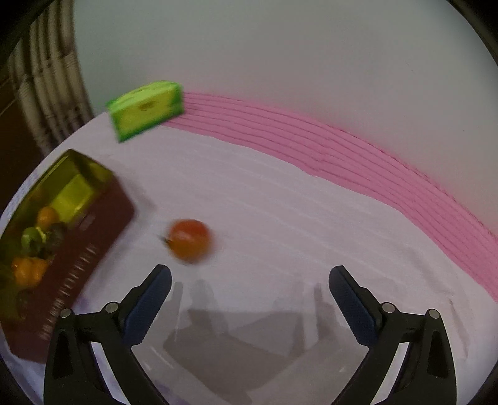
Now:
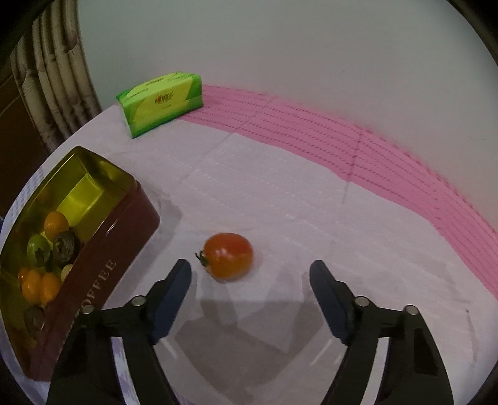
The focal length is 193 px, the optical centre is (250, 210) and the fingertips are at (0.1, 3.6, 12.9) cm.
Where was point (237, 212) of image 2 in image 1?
[206, 205]
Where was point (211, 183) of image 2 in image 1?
[185, 181]
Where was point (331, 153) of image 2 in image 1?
[301, 151]
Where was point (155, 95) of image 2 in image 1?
[140, 103]
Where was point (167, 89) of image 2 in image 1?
[151, 97]
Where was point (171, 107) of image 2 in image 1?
[154, 113]
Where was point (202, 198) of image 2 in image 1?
[177, 194]
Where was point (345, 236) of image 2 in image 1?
[317, 231]
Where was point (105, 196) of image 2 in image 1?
[93, 193]
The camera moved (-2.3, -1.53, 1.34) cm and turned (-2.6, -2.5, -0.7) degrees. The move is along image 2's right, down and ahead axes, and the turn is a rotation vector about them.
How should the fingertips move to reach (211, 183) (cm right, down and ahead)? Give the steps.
Match in image 1: (185, 181)
Lens distortion: too large to triangulate
Estimated depth ≈ 18.7 cm
Right of the camera = (x - centre x) * depth / focal length = (211 - 250) * 18.7 / 193 = -3.8 cm
Down from the camera = (y - centre y) * depth / focal length = (183 - 210) * 18.7 / 193 = -2.6 cm
Offset = (right, down, depth) - fingertips = (-3.8, -2.6, 18.7) - (0.1, 3.6, 12.9) = (-3.9, -6.2, 5.8) cm
Between the fingers? no
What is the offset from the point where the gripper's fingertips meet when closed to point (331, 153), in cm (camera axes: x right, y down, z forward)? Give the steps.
Match in image 1: (301, 151)
Lens distortion: too large to triangulate
Estimated depth ≈ 21.7 cm
Right of the camera ≈ 10.1 cm
Down from the camera ≈ -7.1 cm
Offset = (right, down, depth) - fingertips = (10.1, -7.1, 21.7) - (0.1, 3.6, 12.9) = (10.0, -10.7, 8.8) cm
Between the fingers? no
